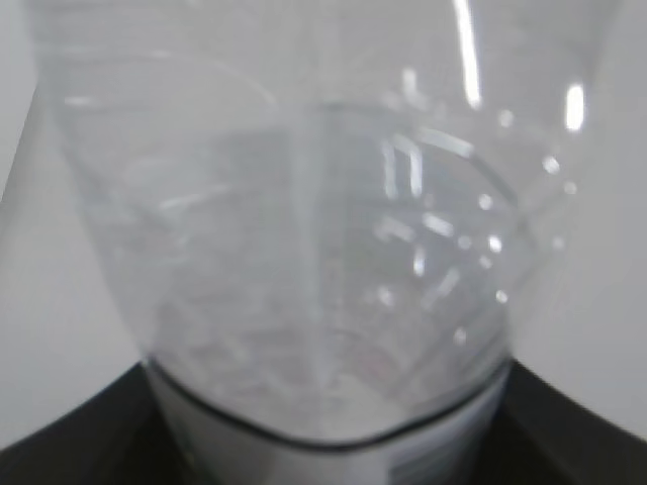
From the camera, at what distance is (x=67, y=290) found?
460 mm

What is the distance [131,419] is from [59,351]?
428 mm

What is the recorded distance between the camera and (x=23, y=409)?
423 millimetres

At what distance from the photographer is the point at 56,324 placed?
0.45 meters

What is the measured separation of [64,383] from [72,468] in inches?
16.89

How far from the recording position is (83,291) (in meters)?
0.46

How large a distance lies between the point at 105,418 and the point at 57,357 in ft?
1.40

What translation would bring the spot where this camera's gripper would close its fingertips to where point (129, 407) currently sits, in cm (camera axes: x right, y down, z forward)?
(-2.9, 0.3, -4.4)

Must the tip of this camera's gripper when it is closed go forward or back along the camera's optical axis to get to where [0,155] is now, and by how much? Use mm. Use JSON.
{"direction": "forward", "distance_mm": 374}

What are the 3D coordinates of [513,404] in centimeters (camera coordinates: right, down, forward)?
(2.9, 2.8, 7.8)

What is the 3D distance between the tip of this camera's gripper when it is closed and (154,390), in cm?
4.7

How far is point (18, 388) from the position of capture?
0.43 m

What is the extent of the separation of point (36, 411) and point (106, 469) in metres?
0.44

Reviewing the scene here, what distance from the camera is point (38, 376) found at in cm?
43.2

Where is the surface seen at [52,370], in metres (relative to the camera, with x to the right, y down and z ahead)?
(-0.237, 0.127, 0.433)

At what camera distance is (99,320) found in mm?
448

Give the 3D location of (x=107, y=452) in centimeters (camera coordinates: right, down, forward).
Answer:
(-2.8, 2.9, 6.5)

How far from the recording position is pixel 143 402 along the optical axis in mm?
78

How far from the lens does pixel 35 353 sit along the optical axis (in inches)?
17.31

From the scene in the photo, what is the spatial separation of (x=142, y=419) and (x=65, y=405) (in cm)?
41.7

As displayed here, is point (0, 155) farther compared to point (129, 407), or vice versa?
point (0, 155)

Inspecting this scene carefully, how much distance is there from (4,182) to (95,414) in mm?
520
